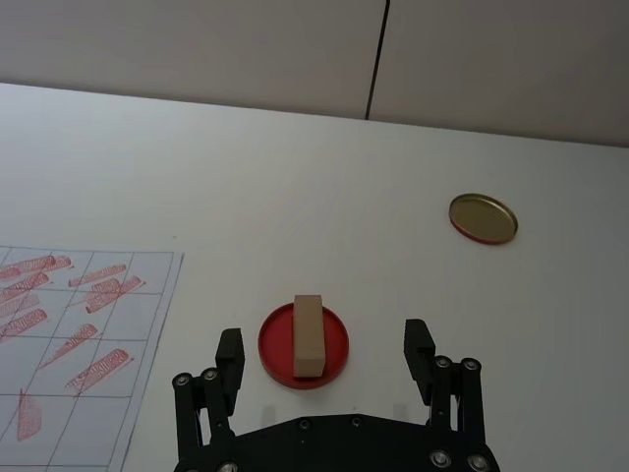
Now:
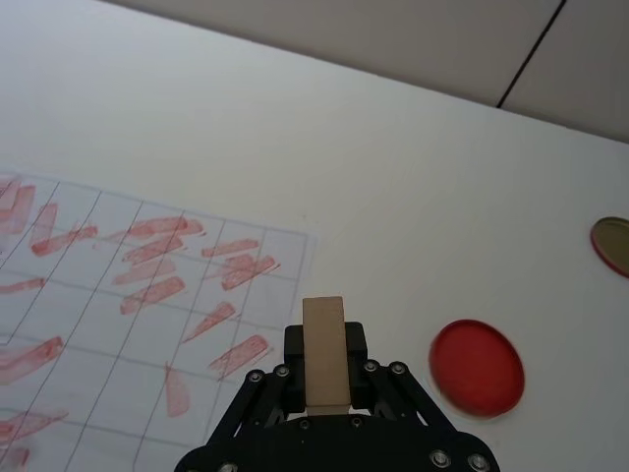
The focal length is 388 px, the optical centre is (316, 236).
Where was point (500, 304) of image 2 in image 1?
[362, 285]
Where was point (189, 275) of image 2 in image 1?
[53, 305]
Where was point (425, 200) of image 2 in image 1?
[289, 207]
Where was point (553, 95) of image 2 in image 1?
[409, 105]
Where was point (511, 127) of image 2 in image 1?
[375, 137]
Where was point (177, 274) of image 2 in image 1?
[40, 307]
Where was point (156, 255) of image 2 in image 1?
[21, 292]
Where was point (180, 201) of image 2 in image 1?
[49, 241]
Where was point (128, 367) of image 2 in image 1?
out of view
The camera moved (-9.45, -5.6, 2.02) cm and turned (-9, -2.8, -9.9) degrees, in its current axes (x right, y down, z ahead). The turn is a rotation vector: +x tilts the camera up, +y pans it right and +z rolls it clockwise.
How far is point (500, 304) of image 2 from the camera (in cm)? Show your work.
In image 1: (362, 285)
Lens distortion: small
Without the rotation = (362, 285) rotated by (9, 2.8, 9.9) degrees = (377, 233)
Parallax in x = 377 - 500 = -123 px
Pixels from centre = 377 - 316 = 61 px
Depth = (focal length * move right - pixels from centre * move ahead) / parallax = (388 * (-9.45) - 61 * 2.02) / (-123) = (-3666.6 - 123.22) / (-123) = -3789.82 / (-123) = 30.8 cm
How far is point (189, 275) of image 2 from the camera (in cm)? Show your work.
In image 1: (53, 305)
Lens distortion: small
Without the rotation = (53, 305) rotated by (9, 2.8, 9.9) degrees = (79, 200)
Parallax in x = 79 - 189 = -110 px
Pixels from centre = 79 - 316 = -237 px
Depth = (focal length * move right - pixels from centre * move ahead) / parallax = (388 * (-9.45) - (-237) * 2.02) / (-110) = (-3666.6 - (-478.74)) / (-110) = -3187.86 / (-110) = 29.0 cm
